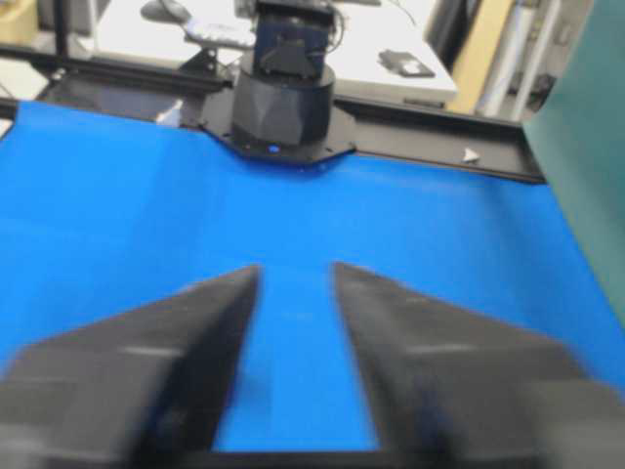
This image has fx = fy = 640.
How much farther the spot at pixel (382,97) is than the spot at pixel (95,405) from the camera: 43.1 inches.
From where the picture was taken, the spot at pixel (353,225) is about 27.1 inches away.
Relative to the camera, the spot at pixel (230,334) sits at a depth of 5.1 inches.
